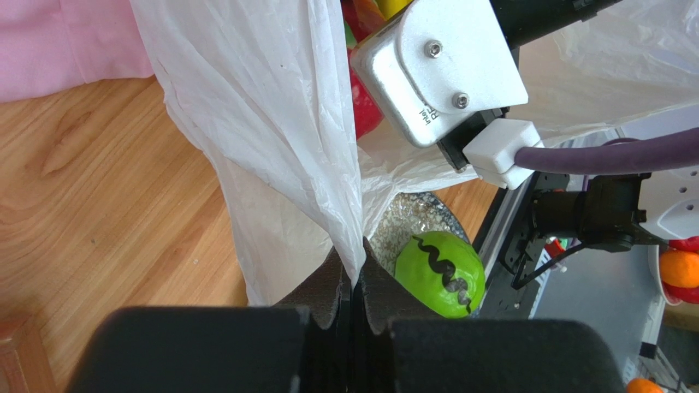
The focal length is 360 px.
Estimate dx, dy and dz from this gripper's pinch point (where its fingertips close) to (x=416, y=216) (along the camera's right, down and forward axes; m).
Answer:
(0.065, -0.002, 0.219)

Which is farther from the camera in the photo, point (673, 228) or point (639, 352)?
point (639, 352)

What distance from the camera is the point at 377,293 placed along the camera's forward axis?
0.084 metres

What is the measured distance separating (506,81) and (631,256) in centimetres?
76.5

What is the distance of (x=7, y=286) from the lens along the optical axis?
20.6 cm

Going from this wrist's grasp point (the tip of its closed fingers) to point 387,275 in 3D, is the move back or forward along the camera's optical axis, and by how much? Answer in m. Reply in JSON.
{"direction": "back", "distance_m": 0.051}

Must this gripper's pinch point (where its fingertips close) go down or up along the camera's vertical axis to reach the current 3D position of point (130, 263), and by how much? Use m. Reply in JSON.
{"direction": "down", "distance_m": 0.024}

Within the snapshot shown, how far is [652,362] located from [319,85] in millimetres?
926

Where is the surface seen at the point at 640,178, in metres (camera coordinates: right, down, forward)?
(0.305, -0.023, 0.374)

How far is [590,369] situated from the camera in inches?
1.16

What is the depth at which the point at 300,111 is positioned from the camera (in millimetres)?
109

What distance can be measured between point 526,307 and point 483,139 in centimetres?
44.1

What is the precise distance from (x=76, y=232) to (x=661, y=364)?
98.5cm

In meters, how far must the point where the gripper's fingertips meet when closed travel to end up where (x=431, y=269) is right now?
0.165

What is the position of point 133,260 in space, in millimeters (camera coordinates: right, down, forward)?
(-151, 42, 240)

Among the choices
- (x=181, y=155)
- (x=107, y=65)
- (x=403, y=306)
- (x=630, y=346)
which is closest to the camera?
(x=403, y=306)

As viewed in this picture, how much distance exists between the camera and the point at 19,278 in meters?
0.208

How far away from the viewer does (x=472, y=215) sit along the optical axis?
43.6 centimetres

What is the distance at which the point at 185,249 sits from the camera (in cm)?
25.8

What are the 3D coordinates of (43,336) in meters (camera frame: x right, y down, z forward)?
(-0.190, 0.083, 0.214)

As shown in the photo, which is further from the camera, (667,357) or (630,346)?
(667,357)

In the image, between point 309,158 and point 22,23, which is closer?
point 309,158

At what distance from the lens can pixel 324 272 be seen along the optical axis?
0.100m

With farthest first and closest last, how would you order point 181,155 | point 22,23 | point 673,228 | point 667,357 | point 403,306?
point 667,357 > point 673,228 > point 181,155 > point 22,23 > point 403,306

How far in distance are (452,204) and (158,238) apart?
1.003 feet

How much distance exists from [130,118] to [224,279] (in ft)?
0.434

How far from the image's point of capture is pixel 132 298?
24.0 cm
